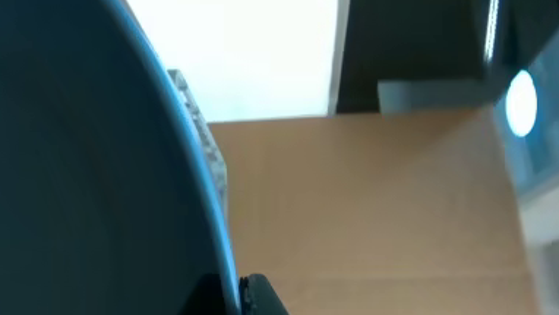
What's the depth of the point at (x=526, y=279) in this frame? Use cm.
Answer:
109.5 cm
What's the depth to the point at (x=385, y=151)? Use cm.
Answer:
121.0 cm
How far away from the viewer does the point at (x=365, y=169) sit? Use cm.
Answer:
119.9 cm
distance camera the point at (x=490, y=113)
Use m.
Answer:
1.223 m
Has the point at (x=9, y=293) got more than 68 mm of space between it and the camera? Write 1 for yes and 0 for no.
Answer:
1
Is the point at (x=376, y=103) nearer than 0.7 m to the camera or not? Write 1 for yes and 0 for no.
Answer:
0
